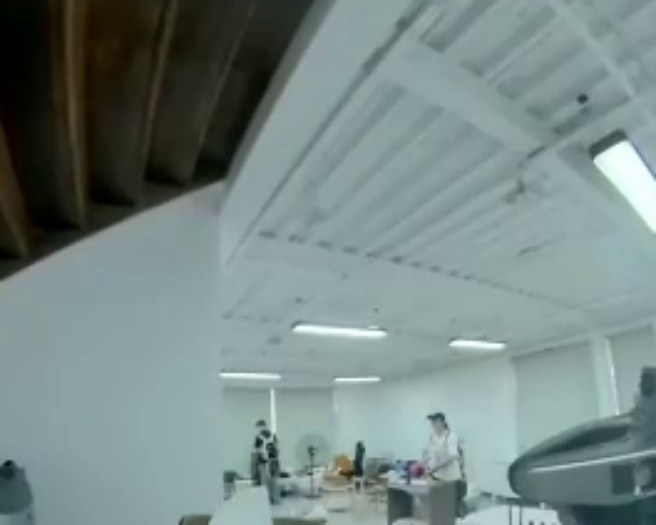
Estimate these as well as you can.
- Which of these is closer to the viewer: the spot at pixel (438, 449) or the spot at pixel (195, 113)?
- the spot at pixel (195, 113)
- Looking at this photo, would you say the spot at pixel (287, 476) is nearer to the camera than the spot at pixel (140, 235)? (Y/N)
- N
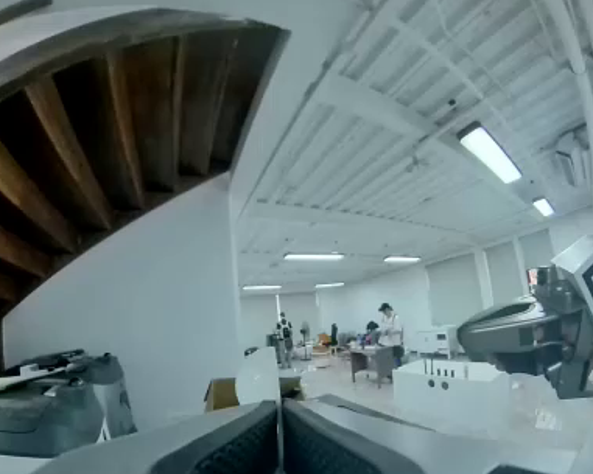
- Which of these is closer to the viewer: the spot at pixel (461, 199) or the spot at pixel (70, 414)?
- the spot at pixel (70, 414)
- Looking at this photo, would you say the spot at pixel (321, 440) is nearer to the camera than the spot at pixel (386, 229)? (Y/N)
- Y
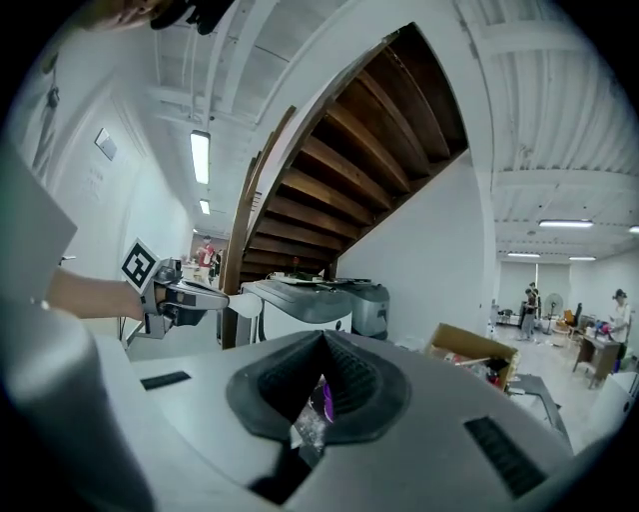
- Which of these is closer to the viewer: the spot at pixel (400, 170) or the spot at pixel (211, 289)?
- the spot at pixel (211, 289)
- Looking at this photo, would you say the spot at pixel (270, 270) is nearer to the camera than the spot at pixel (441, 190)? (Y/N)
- N
